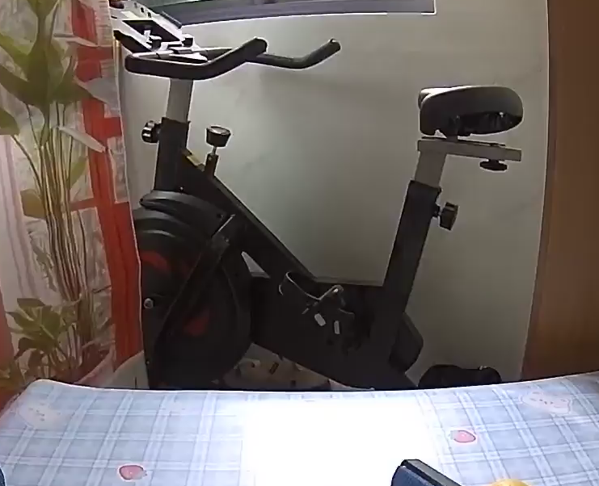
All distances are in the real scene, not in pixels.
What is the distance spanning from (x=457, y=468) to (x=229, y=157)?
1217 mm

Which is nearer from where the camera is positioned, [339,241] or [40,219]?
[40,219]

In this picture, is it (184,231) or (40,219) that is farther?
(184,231)

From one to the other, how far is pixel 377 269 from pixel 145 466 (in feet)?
3.605

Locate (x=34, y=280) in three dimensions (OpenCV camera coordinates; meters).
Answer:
(-0.509, 0.066, 1.084)

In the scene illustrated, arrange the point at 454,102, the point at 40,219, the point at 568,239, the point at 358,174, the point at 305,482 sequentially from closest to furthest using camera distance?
1. the point at 305,482
2. the point at 568,239
3. the point at 454,102
4. the point at 40,219
5. the point at 358,174

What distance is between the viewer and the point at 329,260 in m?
1.626

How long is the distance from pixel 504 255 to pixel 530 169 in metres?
0.230

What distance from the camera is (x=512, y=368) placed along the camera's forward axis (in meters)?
1.518

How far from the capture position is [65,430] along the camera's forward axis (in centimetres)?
62.3

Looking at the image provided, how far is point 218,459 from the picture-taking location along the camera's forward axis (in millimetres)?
583

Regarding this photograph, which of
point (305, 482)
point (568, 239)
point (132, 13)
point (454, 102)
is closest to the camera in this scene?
point (305, 482)

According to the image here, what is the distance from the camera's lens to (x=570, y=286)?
2.596ft

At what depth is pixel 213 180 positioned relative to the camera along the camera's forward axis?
1.359m

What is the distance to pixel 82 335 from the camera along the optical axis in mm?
1199

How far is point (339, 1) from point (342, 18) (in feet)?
0.489

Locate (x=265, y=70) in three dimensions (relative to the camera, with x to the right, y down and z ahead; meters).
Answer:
(-0.078, -0.453, 1.540)

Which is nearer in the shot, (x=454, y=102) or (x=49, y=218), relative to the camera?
(x=454, y=102)

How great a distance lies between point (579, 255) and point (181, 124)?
911 mm

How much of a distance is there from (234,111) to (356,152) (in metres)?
0.347

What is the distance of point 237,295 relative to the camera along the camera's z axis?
140.0 centimetres

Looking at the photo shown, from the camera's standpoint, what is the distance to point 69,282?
116.6 centimetres

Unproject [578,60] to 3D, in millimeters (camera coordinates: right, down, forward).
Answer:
(371, -245, 707)
